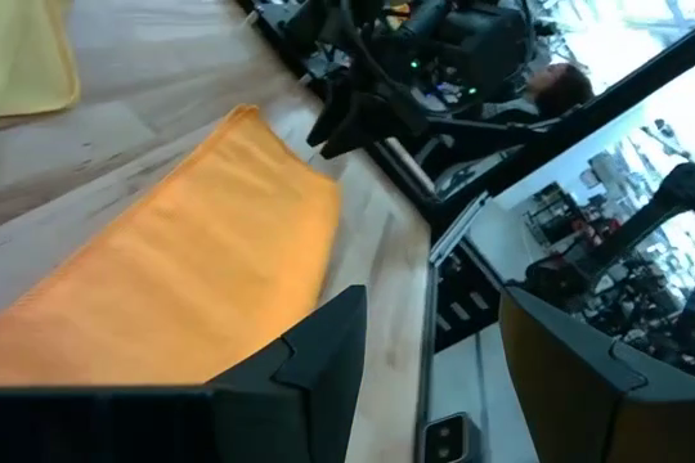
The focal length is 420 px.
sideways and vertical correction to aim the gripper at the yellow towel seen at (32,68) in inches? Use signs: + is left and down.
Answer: 9.1, -2.5
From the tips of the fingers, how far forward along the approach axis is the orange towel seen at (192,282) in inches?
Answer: 5.8
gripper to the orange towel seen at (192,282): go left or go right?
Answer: left
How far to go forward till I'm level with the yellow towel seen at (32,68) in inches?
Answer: 6.5
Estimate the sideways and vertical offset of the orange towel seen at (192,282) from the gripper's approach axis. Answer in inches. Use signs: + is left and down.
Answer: 5.8, 2.6
